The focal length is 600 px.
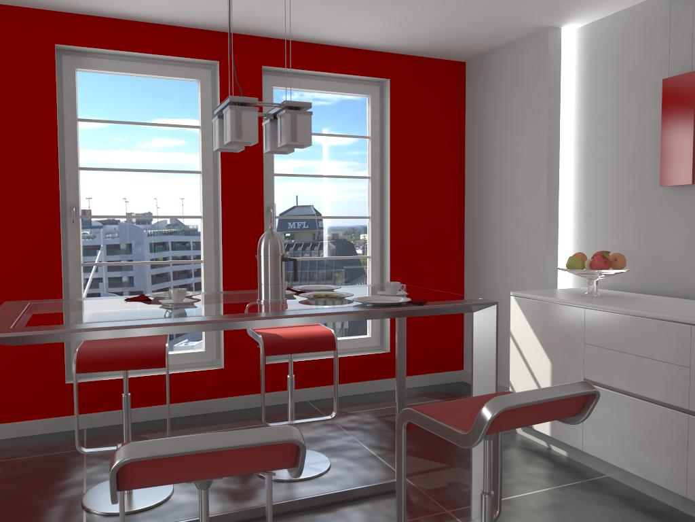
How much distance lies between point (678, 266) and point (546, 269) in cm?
86

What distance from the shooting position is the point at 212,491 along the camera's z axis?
9.61ft

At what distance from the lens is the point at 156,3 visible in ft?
11.7

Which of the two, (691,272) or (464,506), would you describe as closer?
(464,506)

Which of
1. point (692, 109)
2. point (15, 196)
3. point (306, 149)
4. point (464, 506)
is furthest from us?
point (306, 149)

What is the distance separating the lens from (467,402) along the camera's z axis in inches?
72.7

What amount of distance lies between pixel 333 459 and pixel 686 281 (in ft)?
7.19

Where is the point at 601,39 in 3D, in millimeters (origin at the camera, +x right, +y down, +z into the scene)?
(1625, -1413, 3849)

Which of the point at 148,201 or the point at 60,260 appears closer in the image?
the point at 60,260

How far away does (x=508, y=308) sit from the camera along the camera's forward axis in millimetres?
4443

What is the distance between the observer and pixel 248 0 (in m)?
3.51

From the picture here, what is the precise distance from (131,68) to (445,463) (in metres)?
3.14

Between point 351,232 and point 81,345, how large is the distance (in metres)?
2.36

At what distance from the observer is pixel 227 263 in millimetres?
4167

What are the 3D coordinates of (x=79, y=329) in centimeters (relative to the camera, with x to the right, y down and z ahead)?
(-75, 19, 168)

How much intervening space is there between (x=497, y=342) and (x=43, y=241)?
9.41 ft

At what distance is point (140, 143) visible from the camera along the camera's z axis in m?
4.02

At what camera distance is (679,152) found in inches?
130

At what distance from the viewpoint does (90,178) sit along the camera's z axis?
3.91 metres

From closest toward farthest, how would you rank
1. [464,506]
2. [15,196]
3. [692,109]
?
[464,506], [692,109], [15,196]

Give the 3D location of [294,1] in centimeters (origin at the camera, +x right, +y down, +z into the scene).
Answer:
(-31, -152, 354)

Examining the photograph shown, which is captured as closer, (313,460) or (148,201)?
(313,460)

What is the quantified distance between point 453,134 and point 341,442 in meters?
2.61
